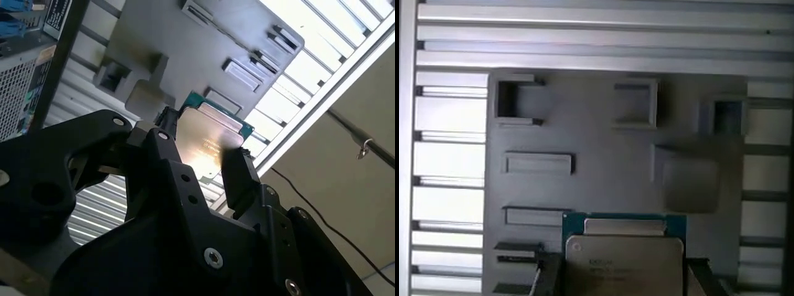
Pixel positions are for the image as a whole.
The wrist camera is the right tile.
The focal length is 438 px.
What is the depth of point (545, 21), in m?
0.37
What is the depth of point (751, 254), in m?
0.37
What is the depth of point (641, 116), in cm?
36.5
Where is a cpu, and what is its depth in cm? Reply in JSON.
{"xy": [622, 283], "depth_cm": 15.7}
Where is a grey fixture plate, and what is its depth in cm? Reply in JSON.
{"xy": [610, 118], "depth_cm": 36.7}
